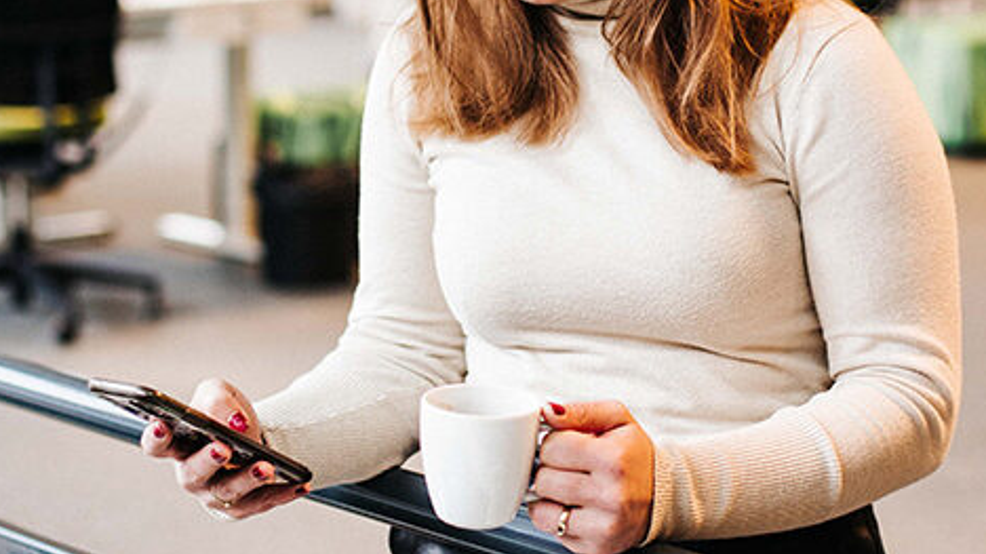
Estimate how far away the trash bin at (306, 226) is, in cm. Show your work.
Edge pixels: (306, 167), (306, 290)
Actual size ≈ 33.5 cm
Size in pixels = 290 - 167 = 123 px
Focal length ≈ 2340 px
Depth = focal length · actual size / size in pixels = 2340 · 33.5 / 123 = 637.3 cm
